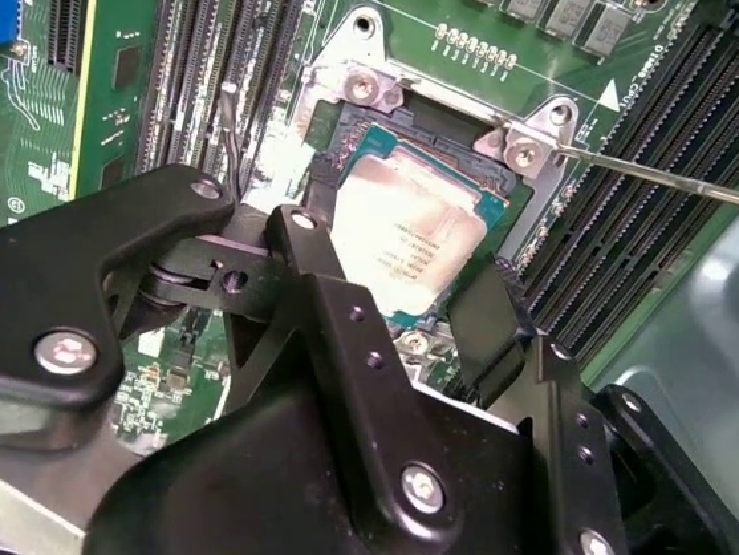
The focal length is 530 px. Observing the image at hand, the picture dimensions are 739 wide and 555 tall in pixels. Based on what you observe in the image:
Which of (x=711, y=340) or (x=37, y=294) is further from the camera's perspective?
(x=711, y=340)

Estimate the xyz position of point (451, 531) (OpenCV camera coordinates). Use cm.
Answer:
(1.0, 2.9, 6.1)

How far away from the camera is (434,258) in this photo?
152 millimetres

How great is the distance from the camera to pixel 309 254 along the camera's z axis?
101mm

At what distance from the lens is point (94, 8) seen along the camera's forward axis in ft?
0.331

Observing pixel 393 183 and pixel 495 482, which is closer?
pixel 495 482

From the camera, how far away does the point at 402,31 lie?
13.1cm

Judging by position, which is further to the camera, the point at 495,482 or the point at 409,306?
the point at 409,306

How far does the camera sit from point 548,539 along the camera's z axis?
6.8cm

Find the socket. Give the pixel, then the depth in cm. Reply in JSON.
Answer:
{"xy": [356, 88], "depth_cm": 13.4}

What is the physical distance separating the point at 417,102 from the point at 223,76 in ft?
0.168

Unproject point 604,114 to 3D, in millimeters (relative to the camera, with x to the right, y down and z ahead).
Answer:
(62, -43, 139)

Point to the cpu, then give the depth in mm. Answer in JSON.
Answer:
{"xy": [407, 227], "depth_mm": 147}

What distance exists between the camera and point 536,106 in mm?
139

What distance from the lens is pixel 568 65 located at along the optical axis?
13.3 cm

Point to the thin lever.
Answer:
[660, 181]

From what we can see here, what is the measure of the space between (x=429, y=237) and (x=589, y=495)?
0.086 meters

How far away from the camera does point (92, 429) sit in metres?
0.063

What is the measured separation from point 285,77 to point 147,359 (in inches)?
4.58

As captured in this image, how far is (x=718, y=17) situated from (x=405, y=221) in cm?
8.6
